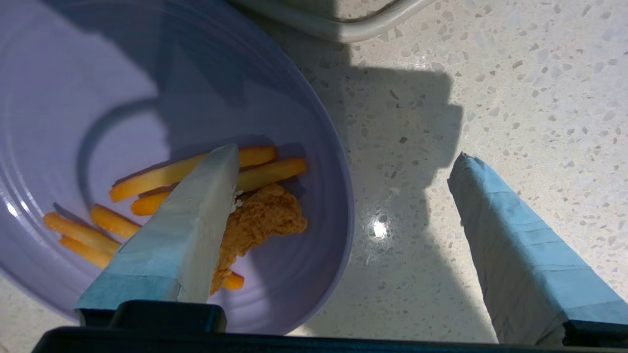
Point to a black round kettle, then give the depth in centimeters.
There isn't a black round kettle in this view.
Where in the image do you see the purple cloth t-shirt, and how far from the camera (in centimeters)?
I can't see the purple cloth t-shirt here.
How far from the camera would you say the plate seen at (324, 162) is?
~15.0 cm
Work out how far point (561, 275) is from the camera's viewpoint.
~7.4 cm
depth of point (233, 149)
~13.0 cm
